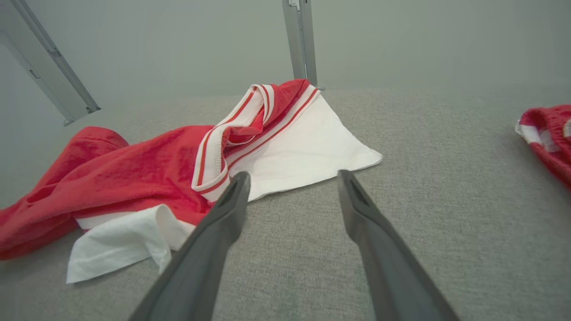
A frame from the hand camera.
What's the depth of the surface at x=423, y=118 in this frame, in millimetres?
261 millimetres.
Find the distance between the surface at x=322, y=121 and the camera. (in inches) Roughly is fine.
11 inches.
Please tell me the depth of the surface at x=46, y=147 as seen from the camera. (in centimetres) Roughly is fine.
41 centimetres.
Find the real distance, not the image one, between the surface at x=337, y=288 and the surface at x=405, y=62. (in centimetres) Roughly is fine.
65 centimetres.
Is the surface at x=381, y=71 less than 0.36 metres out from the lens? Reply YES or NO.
NO.
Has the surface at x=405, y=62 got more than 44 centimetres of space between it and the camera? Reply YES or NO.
YES.
